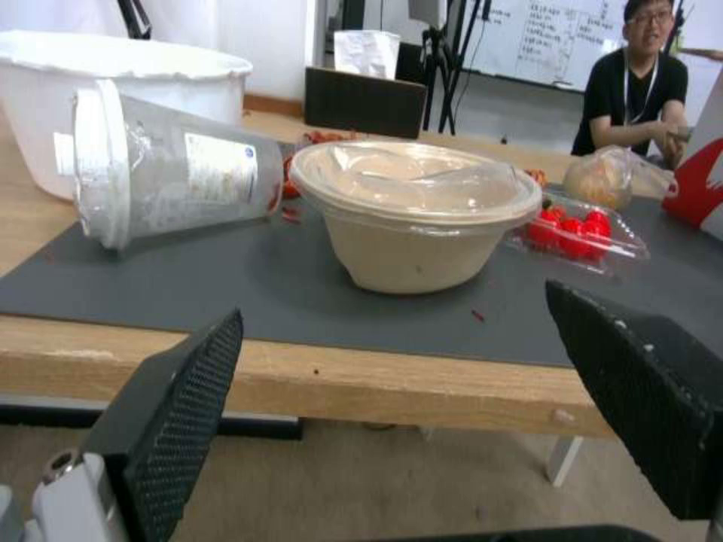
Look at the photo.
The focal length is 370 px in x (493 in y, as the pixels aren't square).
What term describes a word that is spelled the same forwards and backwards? Such a word is called a palindrome.
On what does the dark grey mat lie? The dark grey mat lies on a wooden table.
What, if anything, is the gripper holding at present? Nothing; it is empty.
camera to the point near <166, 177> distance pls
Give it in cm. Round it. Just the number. 27
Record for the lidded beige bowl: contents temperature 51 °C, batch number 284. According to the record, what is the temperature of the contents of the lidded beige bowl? The recorded temperature of the contents is 51 °C.
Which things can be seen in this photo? The photo shows a lidded bowl, a clear plastic container lying on its side, a large white tub, small red items in a clear tray, a dark box with white tissue, a wooden table, a whiteboard and a seated person.
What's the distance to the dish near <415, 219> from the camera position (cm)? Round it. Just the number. 22
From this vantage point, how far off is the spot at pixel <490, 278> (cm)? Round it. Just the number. 32
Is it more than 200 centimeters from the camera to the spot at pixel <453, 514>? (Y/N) N
